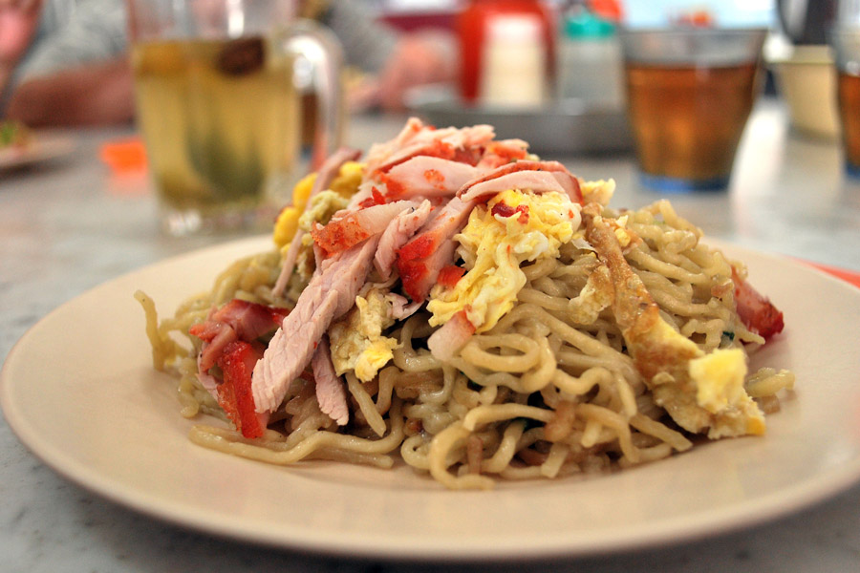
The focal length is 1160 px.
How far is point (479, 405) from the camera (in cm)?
34.4
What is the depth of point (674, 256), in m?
0.38
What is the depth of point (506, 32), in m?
0.85
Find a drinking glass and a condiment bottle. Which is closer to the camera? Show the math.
Drinking glass: pixel (690, 102), depth ≈ 59.2 cm
Condiment bottle: pixel (590, 60), depth ≈ 83.1 cm
Compare the depths: 59.2 < 83.1
Closer: drinking glass
